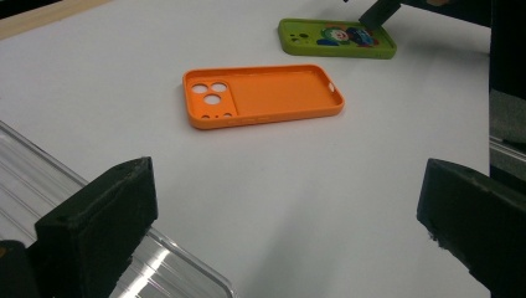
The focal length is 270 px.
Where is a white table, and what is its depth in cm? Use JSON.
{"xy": [385, 162], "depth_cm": 23.7}
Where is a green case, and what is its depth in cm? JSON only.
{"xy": [334, 37], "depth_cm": 35.1}
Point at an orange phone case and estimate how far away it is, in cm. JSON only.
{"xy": [264, 94], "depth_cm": 27.3}
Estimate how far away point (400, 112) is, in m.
0.28
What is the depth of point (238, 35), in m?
0.35
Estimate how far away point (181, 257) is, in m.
0.17
